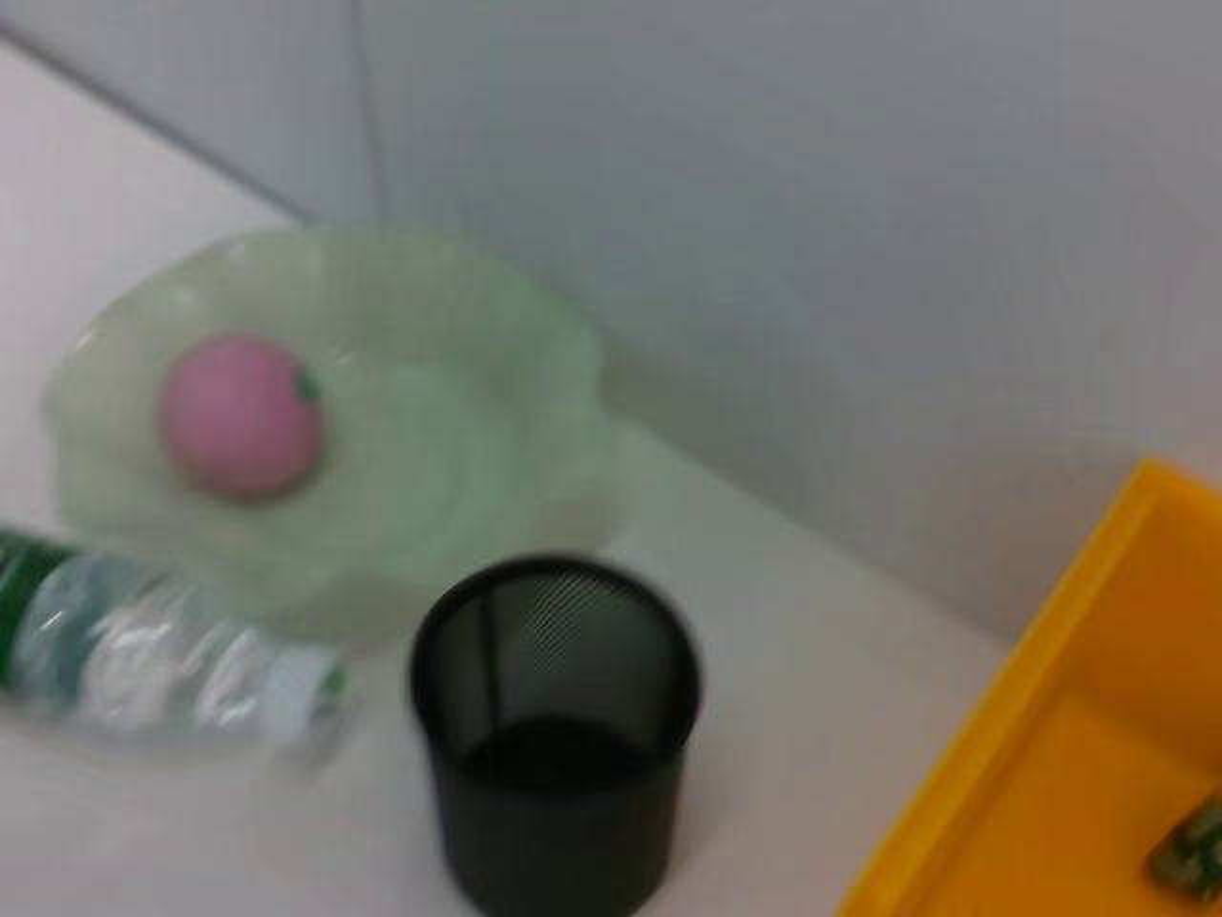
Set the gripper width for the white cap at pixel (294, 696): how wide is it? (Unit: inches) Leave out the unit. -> 1.0
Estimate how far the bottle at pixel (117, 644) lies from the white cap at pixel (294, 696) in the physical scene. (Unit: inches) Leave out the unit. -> 2.4
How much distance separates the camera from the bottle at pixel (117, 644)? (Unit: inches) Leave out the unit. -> 15.2
